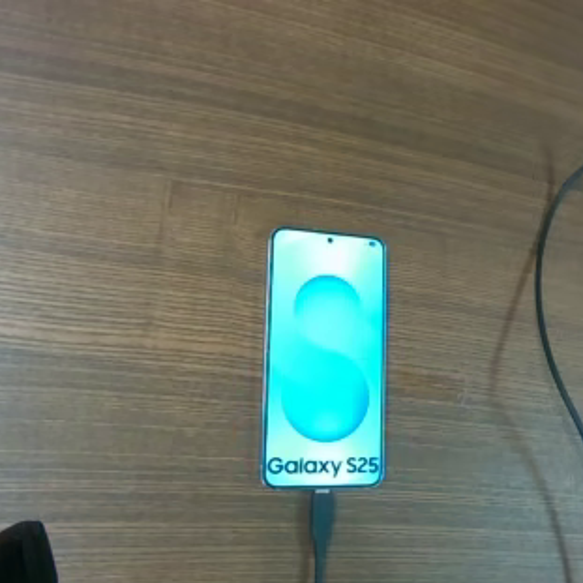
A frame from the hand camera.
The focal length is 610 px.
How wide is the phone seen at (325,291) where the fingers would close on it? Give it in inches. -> 2.7 in
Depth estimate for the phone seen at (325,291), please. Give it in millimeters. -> That's 350 mm.
